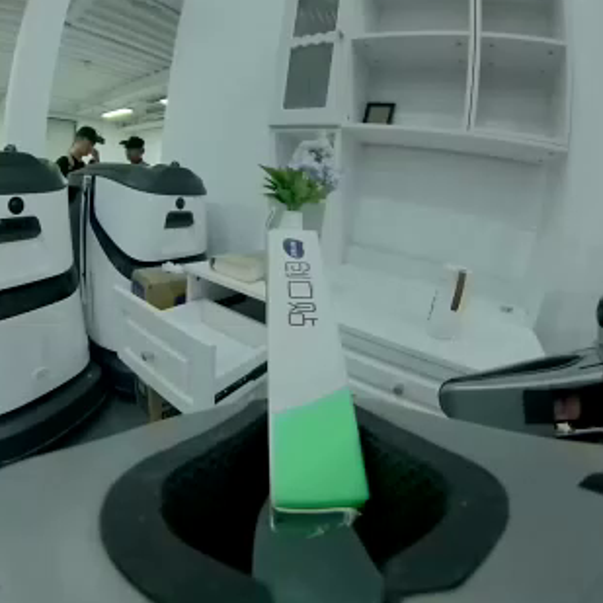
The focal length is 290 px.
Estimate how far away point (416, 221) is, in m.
1.088
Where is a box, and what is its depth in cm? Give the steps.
Pixel: (309, 373)
Edges: (268, 372), (346, 369)
Apparent size = sqrt((346 - 268)**2 + (372 - 369)**2) = 78 px
Actual size ~ 2.8 cm
Depth = focal length * actual size / apparent size = 290 * 2.8 / 78 = 10.4 cm
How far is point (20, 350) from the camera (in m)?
0.759
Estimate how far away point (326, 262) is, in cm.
108.3
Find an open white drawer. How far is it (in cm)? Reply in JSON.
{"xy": [203, 344], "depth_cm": 51.6}
